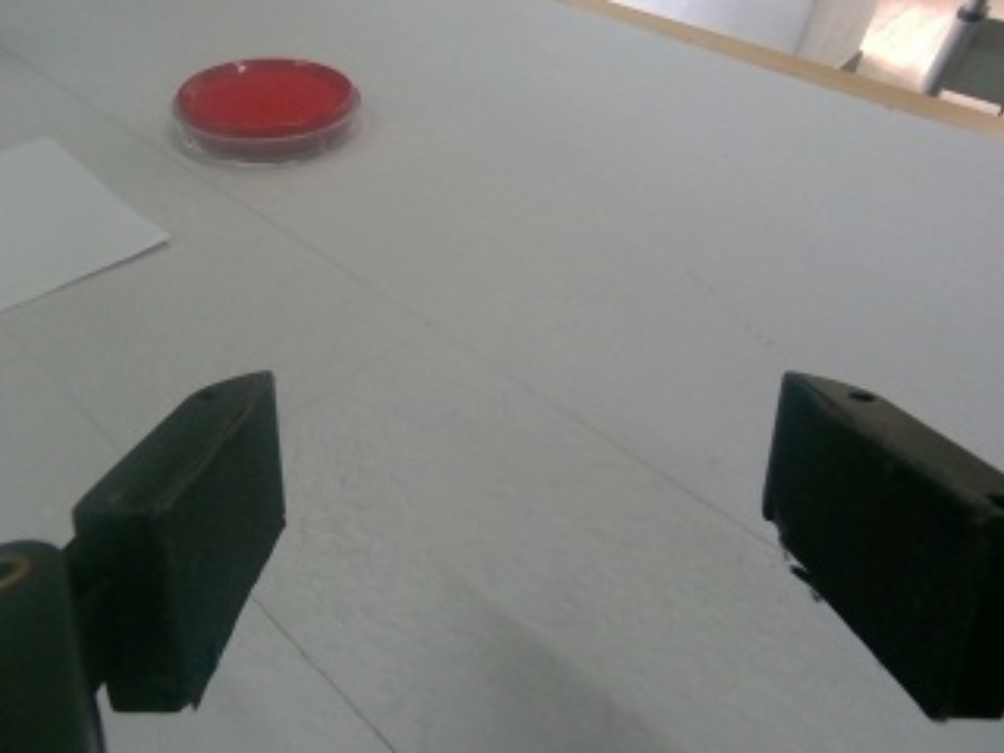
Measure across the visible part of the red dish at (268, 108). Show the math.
Actual size ~ 7.3 cm
Edge pixels: (177, 109), (356, 109)
Apparent size = 356 - 177 = 179 px
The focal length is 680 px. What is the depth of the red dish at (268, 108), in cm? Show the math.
Depth = focal length * actual size / apparent size = 680 * 7.3 / 179 = 27.7 cm
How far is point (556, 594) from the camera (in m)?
0.151
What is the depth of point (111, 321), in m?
0.207
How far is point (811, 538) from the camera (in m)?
0.088
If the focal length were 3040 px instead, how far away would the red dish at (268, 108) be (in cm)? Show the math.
Depth = focal length * actual size / apparent size = 3040 * 7.3 / 179 = 124.0 cm
